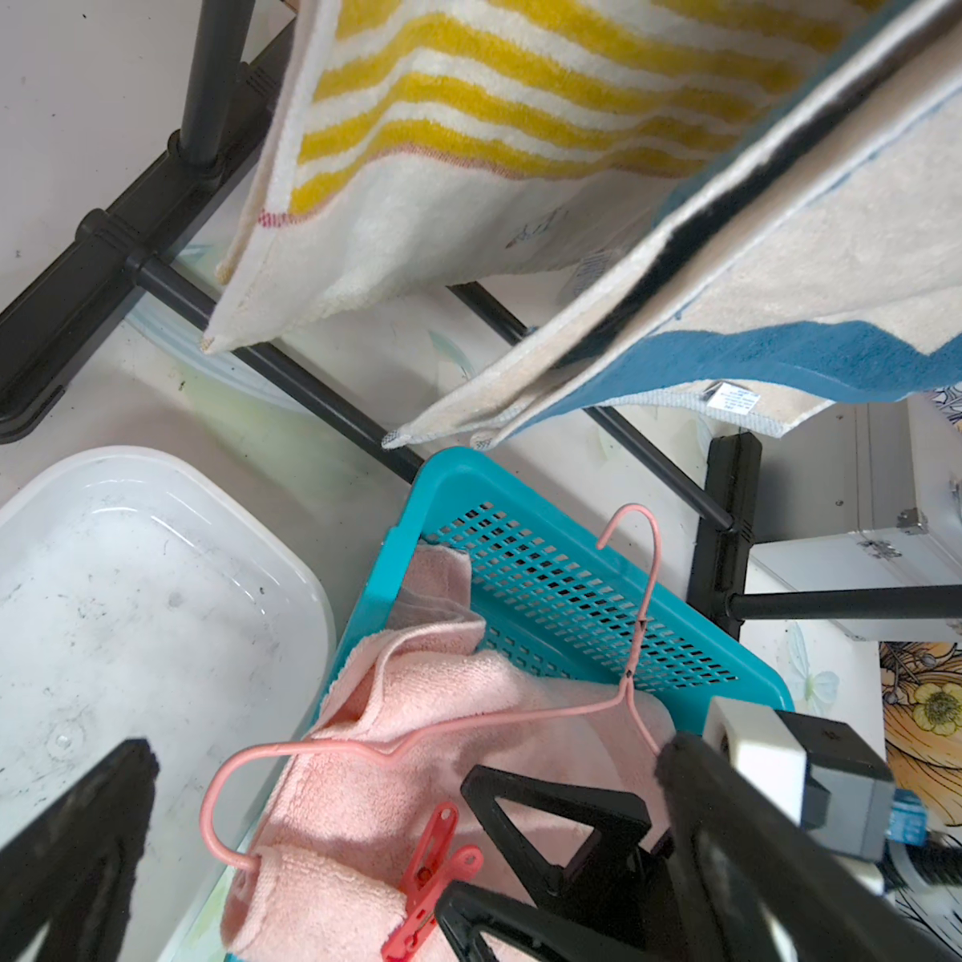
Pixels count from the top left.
tool tip to the pink towel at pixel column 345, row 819, distance please
[centimeters]

15.6

Along the line the hand is pointing, how far ahead of the fingertips does the white care label lie (centimeters)?

29.5

Report the distance the white tray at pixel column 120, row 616 lies ahead of the fingertips along the gripper's heading. [centimeters]

16.2

tcp to the teal basket at pixel column 553, row 592 along the approach axis, how far
[centimeters]

23.3

